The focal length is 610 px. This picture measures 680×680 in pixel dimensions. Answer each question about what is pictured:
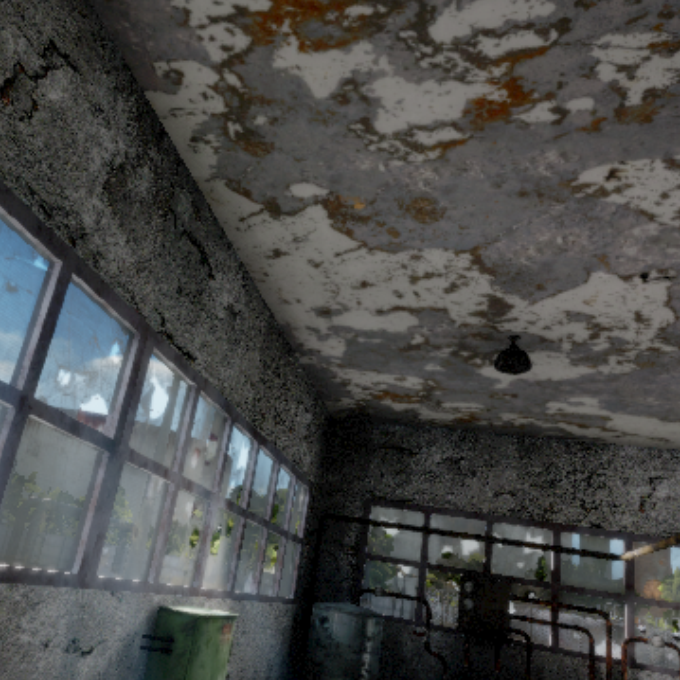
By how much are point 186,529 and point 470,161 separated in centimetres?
4901

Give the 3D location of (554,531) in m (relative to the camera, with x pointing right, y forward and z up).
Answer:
(4.33, 12.97, -4.01)

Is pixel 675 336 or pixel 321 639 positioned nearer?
pixel 675 336

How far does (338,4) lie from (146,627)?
233 inches

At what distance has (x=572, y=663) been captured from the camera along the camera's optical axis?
39.0 feet

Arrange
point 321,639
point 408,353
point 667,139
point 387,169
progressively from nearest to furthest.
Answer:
point 667,139 → point 387,169 → point 408,353 → point 321,639

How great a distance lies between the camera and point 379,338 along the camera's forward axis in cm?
994

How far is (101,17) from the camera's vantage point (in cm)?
481

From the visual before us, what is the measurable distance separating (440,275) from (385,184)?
1.89 meters

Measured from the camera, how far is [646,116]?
208 inches

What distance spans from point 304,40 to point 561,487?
11.1 meters

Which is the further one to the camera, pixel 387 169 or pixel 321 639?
pixel 321 639

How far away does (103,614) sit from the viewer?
5126 millimetres

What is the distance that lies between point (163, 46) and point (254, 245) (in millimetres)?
3001

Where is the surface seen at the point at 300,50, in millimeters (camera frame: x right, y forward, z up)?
(-353, 4957, 2282)

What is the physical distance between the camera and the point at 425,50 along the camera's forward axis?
487cm

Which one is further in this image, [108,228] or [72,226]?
[108,228]

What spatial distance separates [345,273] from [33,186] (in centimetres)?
461

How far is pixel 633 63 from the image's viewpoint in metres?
4.85

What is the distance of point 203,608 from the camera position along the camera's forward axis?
7.02 m

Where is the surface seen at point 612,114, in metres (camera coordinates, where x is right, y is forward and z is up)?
(2.14, 5.30, 1.79)

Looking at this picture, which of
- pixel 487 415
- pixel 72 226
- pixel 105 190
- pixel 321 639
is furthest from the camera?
pixel 487 415

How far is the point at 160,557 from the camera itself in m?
6.25
